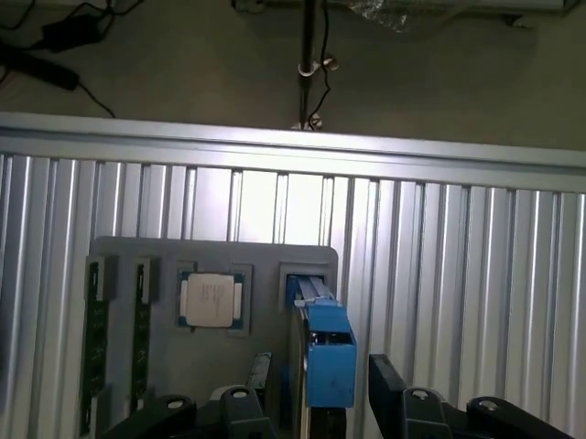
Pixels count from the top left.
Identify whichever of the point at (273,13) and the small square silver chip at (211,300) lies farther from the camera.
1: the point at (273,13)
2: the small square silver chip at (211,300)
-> 1
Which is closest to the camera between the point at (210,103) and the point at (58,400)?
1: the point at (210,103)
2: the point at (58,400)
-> 2
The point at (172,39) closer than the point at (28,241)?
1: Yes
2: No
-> 2
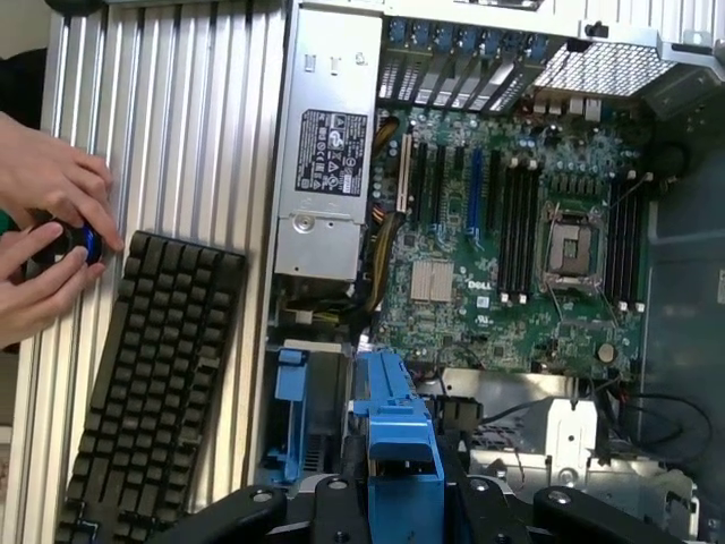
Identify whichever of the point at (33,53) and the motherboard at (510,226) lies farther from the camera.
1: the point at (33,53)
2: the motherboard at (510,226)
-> 1
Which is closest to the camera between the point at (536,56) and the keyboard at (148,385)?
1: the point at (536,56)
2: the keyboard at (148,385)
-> 1
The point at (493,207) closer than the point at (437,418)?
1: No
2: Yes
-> 1
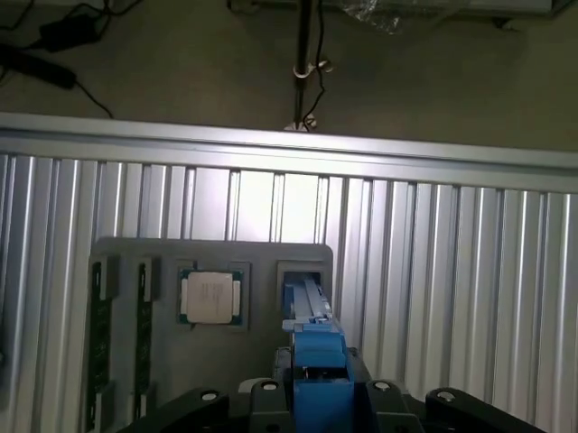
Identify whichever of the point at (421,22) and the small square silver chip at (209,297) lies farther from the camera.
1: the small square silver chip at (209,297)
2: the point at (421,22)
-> 2
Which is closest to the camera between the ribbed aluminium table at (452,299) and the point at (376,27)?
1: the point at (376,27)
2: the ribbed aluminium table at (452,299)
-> 2
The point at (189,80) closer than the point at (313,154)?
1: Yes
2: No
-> 2
